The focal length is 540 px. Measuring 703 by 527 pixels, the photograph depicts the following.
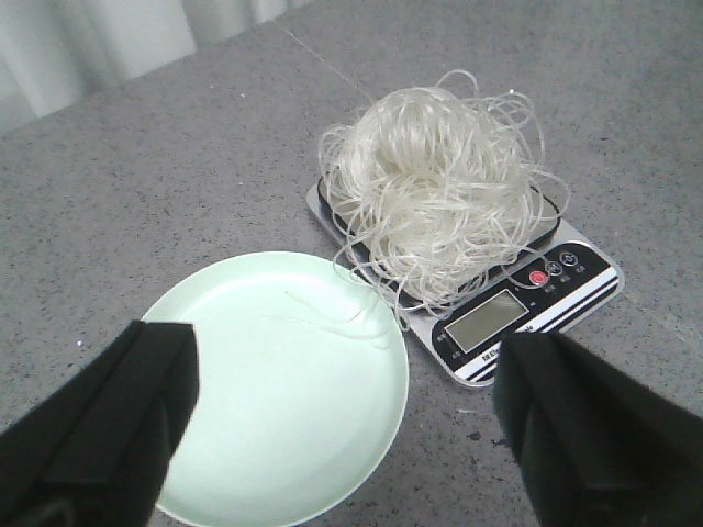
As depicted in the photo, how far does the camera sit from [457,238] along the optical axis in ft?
1.106

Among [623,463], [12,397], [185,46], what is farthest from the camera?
[185,46]

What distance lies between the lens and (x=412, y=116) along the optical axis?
33.4cm

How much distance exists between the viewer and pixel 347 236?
37.4 centimetres

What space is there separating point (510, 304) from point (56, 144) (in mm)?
427

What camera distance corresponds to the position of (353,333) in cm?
36.6

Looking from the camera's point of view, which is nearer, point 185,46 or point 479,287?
point 479,287

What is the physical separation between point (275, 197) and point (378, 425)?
213 millimetres

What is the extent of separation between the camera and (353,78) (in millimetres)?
553

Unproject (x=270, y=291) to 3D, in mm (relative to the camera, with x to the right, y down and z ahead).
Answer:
(-59, 38, 388)

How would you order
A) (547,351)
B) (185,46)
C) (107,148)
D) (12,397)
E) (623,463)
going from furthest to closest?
(185,46), (107,148), (12,397), (547,351), (623,463)

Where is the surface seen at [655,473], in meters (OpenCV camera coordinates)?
(0.040, 0.031, 0.071)

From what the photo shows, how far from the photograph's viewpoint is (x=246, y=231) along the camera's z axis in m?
0.430

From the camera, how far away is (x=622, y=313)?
0.375 metres

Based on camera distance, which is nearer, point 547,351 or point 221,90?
point 547,351

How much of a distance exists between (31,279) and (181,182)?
0.136m

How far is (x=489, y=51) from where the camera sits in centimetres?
57.6

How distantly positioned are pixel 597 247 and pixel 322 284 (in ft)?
0.646

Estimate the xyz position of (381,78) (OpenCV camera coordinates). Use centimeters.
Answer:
(3.0, -16.4, 55.2)

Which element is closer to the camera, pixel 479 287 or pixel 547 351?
pixel 547 351

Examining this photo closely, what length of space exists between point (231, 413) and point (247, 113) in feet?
0.978

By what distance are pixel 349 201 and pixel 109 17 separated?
344 millimetres

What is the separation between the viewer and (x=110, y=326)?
38.1cm
